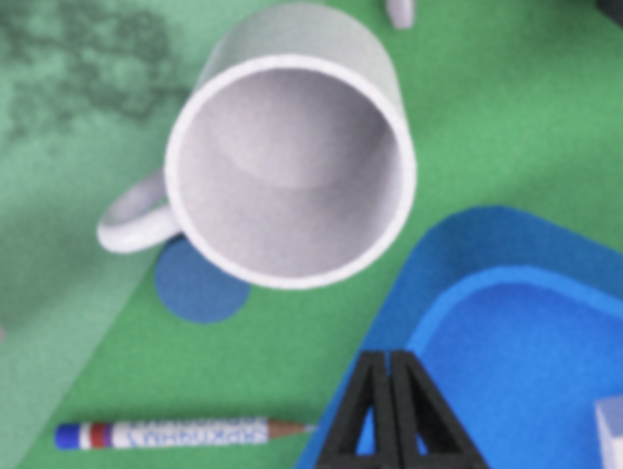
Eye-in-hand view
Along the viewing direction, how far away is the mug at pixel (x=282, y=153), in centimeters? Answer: roughly 34.8 cm
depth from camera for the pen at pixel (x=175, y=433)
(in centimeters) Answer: roughly 39.6 cm
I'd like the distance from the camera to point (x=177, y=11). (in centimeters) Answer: roughly 33.0 cm
